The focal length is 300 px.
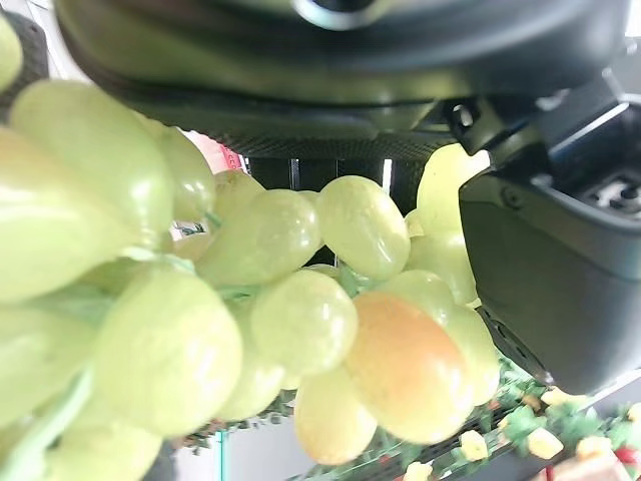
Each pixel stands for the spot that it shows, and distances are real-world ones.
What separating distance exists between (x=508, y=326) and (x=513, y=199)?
38mm

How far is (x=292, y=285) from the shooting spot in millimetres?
76

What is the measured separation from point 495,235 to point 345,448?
0.07 meters

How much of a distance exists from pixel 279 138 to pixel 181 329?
4.7 cm

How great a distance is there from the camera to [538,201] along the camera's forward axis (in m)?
0.05

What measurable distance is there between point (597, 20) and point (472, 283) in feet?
0.21

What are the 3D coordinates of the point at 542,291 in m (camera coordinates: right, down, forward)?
(0.043, 0.008, 0.063)

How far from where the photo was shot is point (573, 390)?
71 millimetres

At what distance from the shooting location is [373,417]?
80 millimetres

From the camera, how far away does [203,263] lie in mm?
79

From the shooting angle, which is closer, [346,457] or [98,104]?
[98,104]

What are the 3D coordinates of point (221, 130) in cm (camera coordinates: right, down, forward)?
(-2.3, -2.4, 6.1)

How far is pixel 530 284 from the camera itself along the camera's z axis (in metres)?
0.07

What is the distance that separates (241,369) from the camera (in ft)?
0.25

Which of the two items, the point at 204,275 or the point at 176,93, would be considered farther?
the point at 204,275

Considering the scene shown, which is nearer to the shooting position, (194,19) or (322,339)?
(194,19)

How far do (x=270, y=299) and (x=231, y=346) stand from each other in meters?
0.01

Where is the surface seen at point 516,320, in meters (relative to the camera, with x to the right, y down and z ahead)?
(0.044, 0.017, 0.075)

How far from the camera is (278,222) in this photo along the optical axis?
0.244ft

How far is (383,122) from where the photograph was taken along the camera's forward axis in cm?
5.9

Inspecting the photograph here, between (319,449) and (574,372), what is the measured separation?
6.6 centimetres
